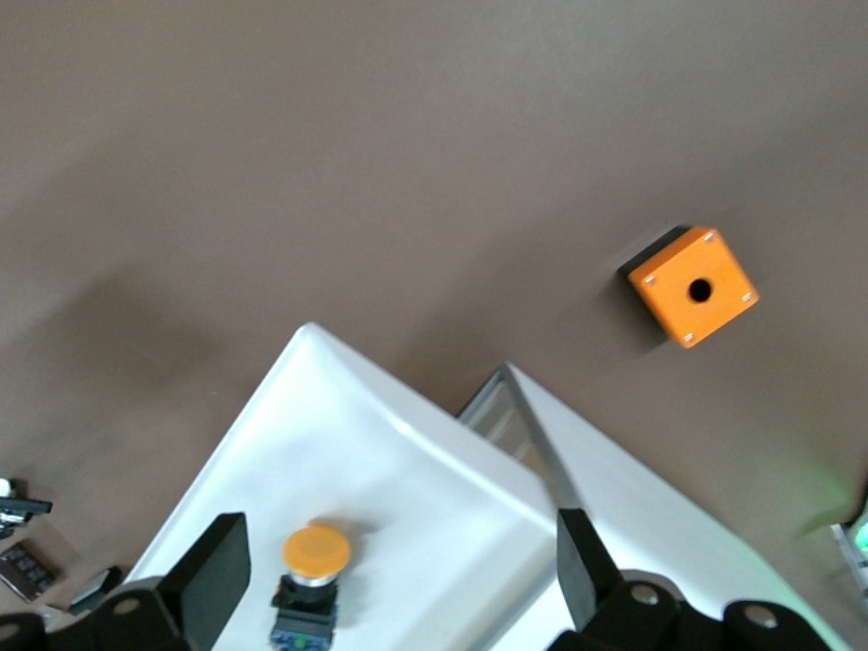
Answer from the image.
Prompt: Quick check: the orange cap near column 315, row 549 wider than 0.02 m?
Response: Yes.

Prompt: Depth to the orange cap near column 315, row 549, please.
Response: 299 mm.

